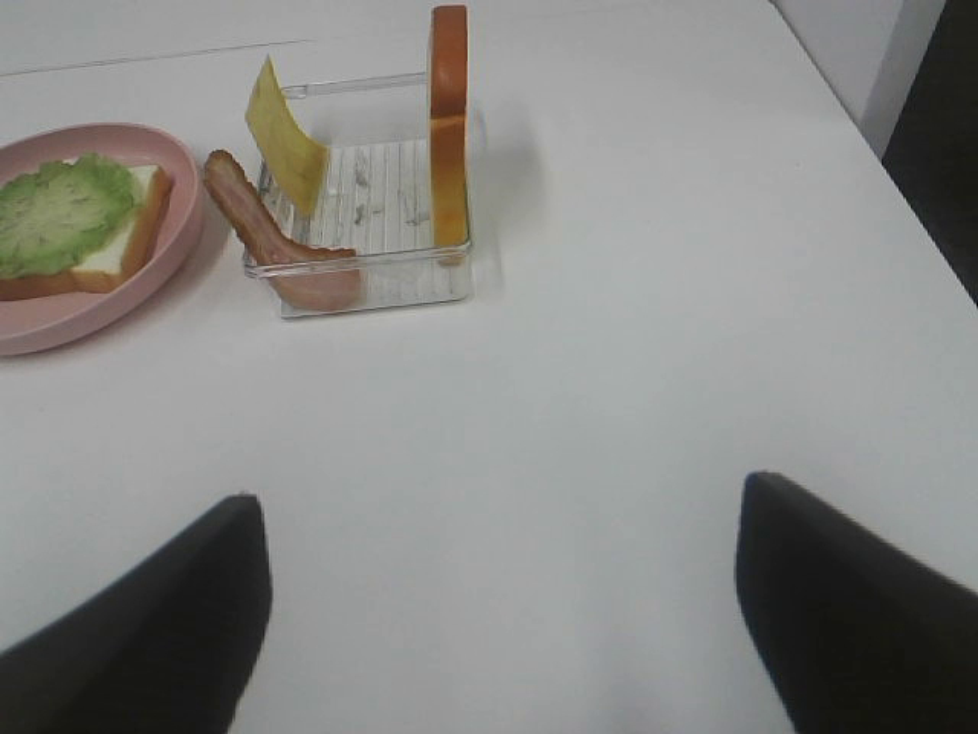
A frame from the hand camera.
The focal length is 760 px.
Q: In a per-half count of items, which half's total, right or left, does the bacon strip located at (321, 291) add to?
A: left
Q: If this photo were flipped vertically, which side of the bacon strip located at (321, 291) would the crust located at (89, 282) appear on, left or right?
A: left
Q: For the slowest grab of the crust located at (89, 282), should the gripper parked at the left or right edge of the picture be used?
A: right
